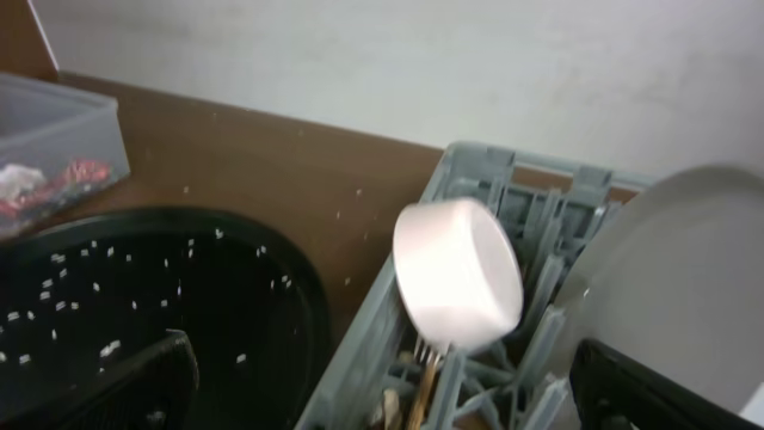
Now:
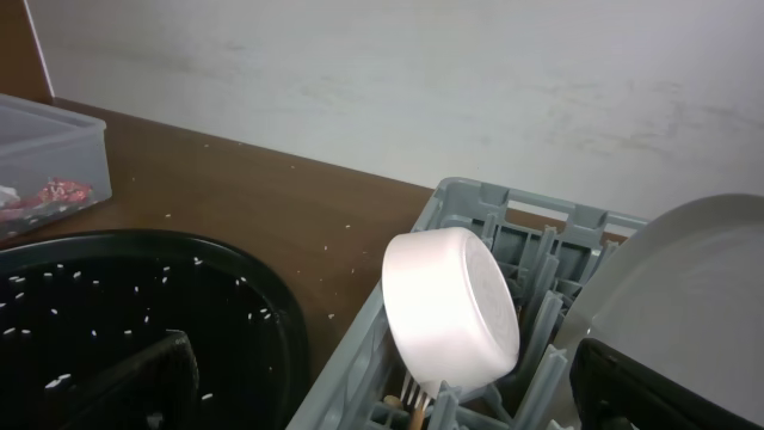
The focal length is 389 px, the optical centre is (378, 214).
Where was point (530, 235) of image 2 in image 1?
[536, 197]
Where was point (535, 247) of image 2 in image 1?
[540, 209]
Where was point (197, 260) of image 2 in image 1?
[218, 233]
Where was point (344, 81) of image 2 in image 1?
[347, 43]
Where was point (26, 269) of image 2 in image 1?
[64, 247]
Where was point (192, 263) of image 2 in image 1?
[214, 237]
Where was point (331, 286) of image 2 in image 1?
[345, 252]
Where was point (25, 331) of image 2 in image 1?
[74, 304]
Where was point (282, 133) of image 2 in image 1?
[288, 98]
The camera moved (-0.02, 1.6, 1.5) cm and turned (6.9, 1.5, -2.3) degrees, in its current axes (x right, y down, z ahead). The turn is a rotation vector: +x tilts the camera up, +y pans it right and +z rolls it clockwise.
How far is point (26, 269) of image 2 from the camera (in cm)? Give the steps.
Same point in image 1: (64, 247)
Lens distortion: small
With the camera's turn undone = (64, 247) rotated by (-6.9, -1.5, 2.3) degrees = (39, 283)
Parallax in y = 283 - 269 = 14 px
Pixels from centre = 283 - 214 = 69 px
Depth = (focal length * move down - pixels from centre * move ahead) / parallax = (389 * 1.6 - 69 * 1.5) / 14 = (622.4 - 103.5) / 14 = 518.9 / 14 = 37.1 cm
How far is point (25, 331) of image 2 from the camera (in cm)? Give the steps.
Same point in image 1: (74, 304)
Lens distortion: small
With the camera's turn undone = (74, 304) rotated by (-6.9, -1.5, 2.3) degrees = (42, 344)
Parallax in x = 42 - 25 = 17 px
Pixels from centre = 42 - 378 = -336 px
Depth = (focal length * move right - pixels from centre * move ahead) / parallax = (389 * (-0.02) - (-336) * 1.5) / 17 = (-7.78 - (-504)) / 17 = 496.22 / 17 = 29.2 cm
